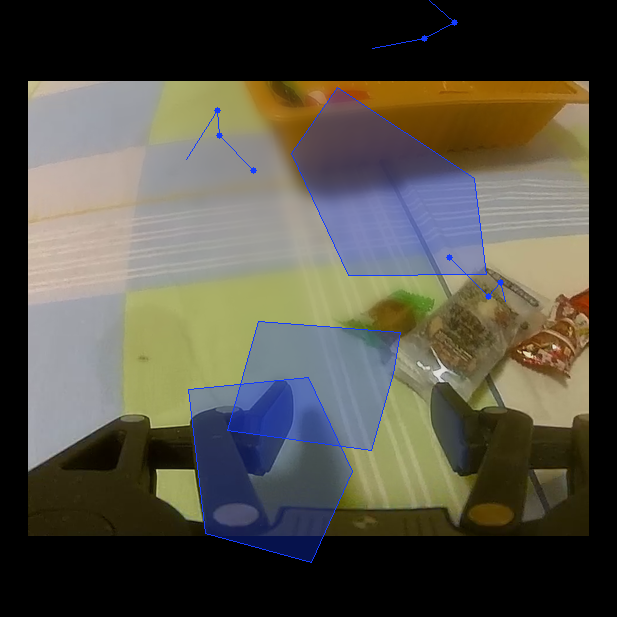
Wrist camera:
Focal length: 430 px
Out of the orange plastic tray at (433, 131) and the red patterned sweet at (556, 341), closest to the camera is the red patterned sweet.
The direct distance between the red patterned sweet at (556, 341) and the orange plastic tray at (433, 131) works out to 173mm.
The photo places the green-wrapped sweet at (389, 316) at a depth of 208mm.
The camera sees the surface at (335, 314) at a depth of 229mm.
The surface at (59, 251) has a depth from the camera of 249mm.
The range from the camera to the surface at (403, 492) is 173mm.
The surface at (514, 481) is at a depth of 67mm.
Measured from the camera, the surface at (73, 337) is 214mm away.
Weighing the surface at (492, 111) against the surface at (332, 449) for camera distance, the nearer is the surface at (332, 449).
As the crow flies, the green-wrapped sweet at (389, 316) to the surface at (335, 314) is 32mm.
